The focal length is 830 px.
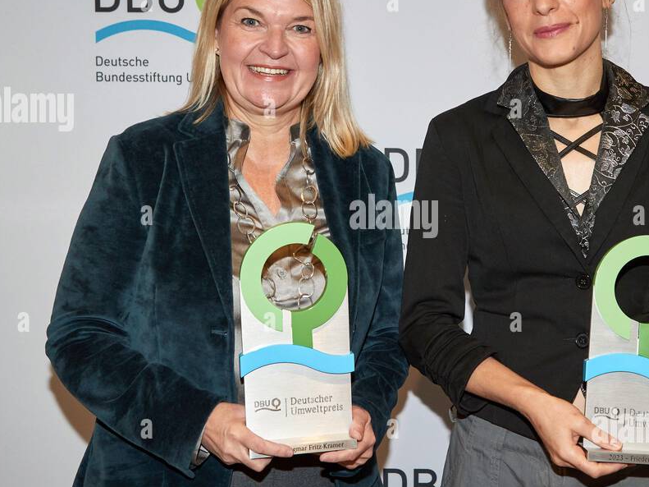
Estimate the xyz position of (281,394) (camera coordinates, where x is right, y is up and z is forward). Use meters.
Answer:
(-0.07, -0.23, 1.28)

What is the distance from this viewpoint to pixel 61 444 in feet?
7.88

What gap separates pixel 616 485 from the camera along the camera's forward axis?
1.28 meters

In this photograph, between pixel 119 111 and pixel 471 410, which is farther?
pixel 119 111

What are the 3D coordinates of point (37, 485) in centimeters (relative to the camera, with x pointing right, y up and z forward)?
(-81, -68, 241)

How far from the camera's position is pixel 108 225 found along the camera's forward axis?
1380 mm

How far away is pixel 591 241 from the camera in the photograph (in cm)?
131

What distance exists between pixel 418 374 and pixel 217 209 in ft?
3.74

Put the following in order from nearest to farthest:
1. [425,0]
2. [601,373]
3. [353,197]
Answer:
[601,373], [353,197], [425,0]

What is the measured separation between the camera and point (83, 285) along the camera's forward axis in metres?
1.38

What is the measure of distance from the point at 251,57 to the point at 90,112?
3.37 ft

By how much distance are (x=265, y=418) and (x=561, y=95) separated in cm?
75

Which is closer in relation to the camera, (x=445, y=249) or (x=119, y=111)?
(x=445, y=249)

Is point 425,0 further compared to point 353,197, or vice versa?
point 425,0

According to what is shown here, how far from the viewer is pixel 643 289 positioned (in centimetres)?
134

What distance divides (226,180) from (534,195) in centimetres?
52

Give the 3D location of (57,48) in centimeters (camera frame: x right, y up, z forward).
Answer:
(-72, 53, 231)

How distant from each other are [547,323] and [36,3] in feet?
5.53

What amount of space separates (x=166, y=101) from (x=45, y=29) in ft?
1.21

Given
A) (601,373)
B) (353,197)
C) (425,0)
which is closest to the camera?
(601,373)

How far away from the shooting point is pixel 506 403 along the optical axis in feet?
4.18

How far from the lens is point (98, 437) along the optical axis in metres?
1.46

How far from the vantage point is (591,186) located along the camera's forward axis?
4.41 ft
